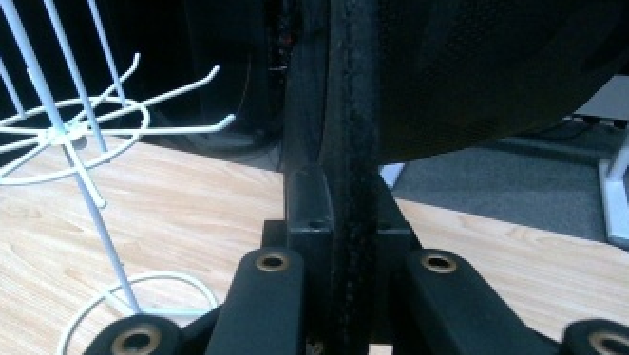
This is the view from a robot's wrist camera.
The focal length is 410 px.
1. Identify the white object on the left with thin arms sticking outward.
It is a white wire rack, like a display stand with hooks.
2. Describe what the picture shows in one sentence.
A black gripper reaches toward large dark objects, with a white wire rack to the left and light wood-look flooring beside a dark grey floor area.
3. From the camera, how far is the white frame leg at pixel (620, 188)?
approx. 1.52 m
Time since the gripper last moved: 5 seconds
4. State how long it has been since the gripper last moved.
5 seconds
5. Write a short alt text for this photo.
A black gripper in front of dark hanging items, with a white wire rack standing on a wood-look floor.
